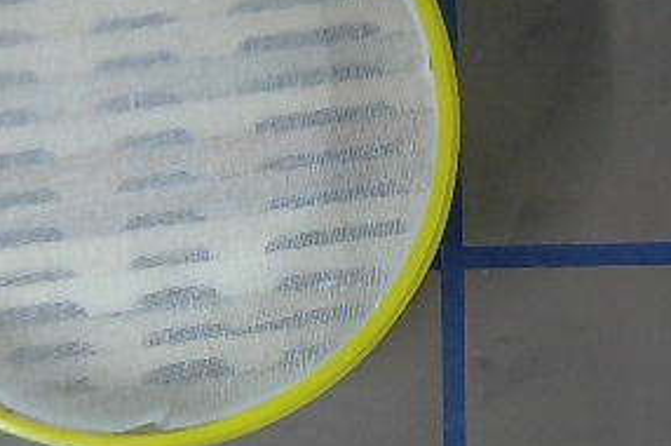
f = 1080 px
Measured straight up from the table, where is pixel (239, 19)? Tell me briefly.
Its height is 88mm.
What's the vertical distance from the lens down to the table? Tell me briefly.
The camera is at 473mm.
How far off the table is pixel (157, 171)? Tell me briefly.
Its height is 88mm.
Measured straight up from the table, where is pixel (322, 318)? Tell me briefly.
It's 91mm up.
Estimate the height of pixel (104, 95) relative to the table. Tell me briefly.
It's 88mm up.
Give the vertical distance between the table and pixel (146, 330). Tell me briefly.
Its height is 89mm.
